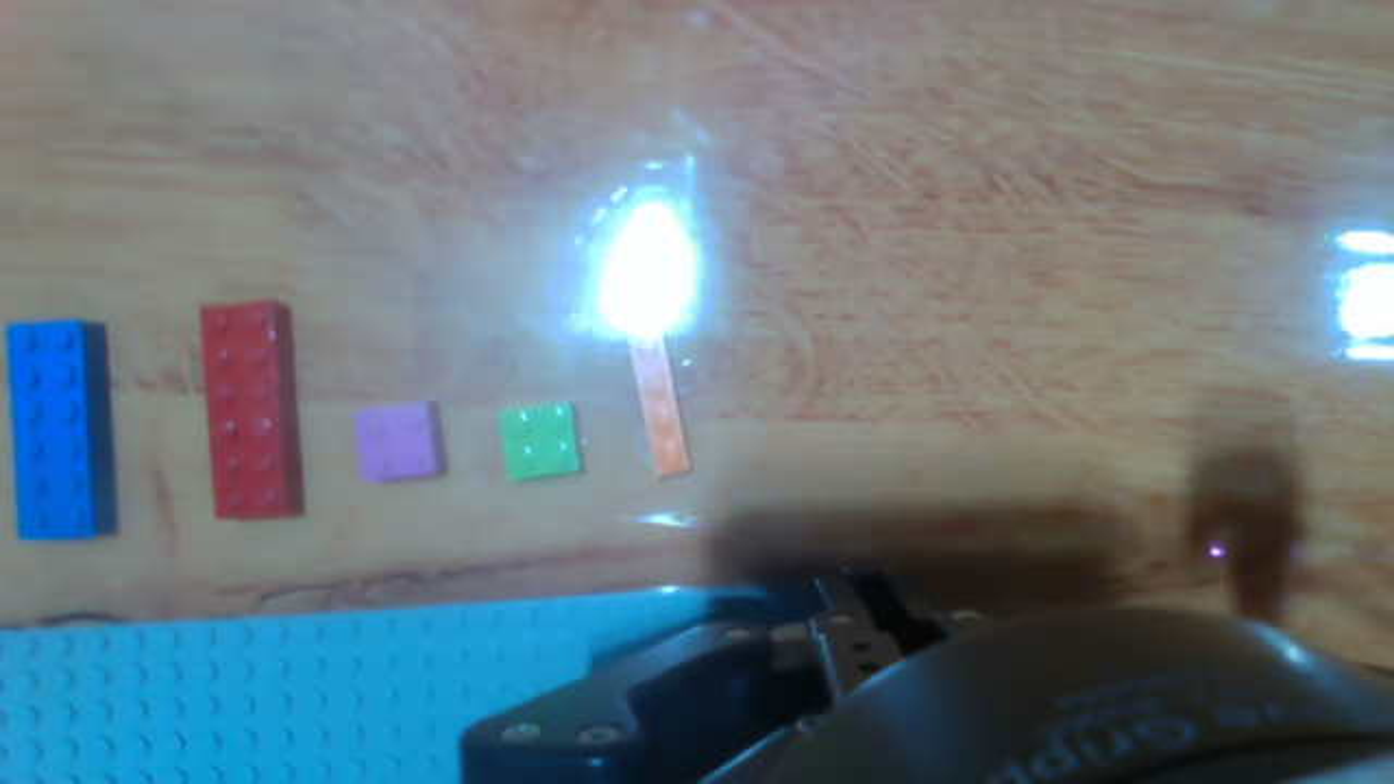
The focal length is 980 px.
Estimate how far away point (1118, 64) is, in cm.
23.1
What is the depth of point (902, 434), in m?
0.230
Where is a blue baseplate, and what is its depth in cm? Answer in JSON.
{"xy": [284, 676], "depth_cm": 22.2}
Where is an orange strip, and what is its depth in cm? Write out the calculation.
Pixel: (661, 425)
Opposite edges: (647, 341), (674, 475)
Span in pixels = sqrt((674 - 647)**2 + (475 - 341)**2) = 137 px
Real span ~ 3.2 cm
Depth = focal length * real span / span in pixels = 980 * 3.2 / 137 = 22.9 cm
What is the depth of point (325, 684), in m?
0.223
